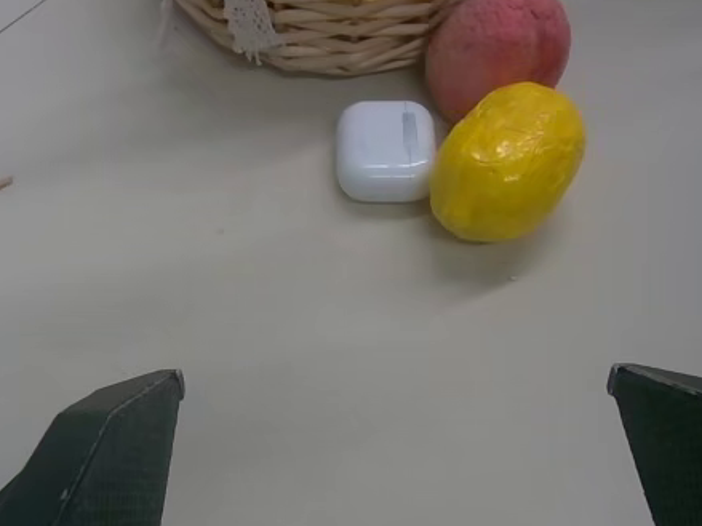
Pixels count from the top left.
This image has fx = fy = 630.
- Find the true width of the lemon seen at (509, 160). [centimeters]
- 4.9 cm
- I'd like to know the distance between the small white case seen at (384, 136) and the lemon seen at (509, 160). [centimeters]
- 6.6 cm
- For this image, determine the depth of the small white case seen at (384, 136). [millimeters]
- 279 mm
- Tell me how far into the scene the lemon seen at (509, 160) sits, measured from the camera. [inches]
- 9.2 in
